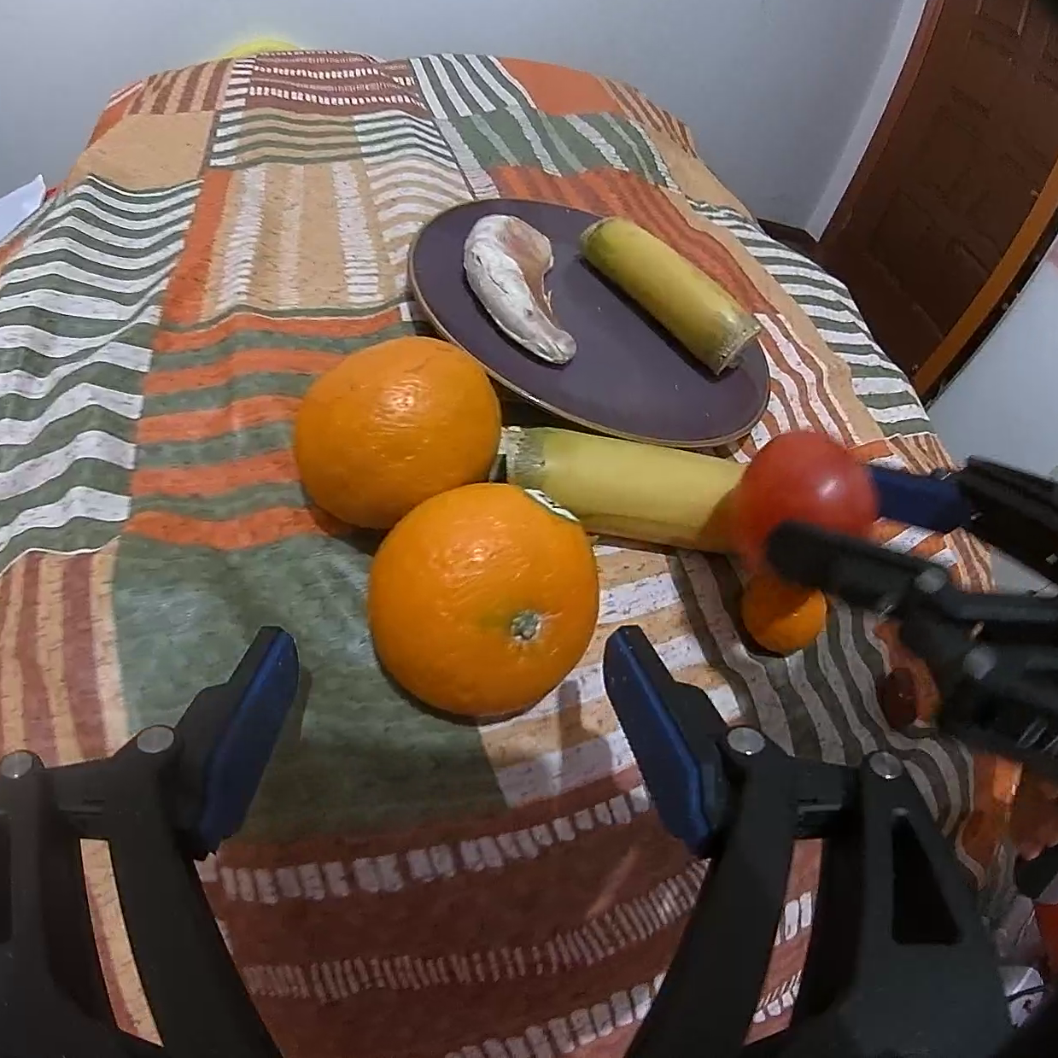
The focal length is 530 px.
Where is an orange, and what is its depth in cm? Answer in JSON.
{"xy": [482, 601], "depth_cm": 12.0}
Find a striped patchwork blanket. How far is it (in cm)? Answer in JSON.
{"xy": [69, 516], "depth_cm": 15.2}
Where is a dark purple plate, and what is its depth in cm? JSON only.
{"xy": [629, 381], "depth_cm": 23.0}
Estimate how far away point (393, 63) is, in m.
0.45
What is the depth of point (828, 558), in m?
0.11
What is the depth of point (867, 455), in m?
0.25
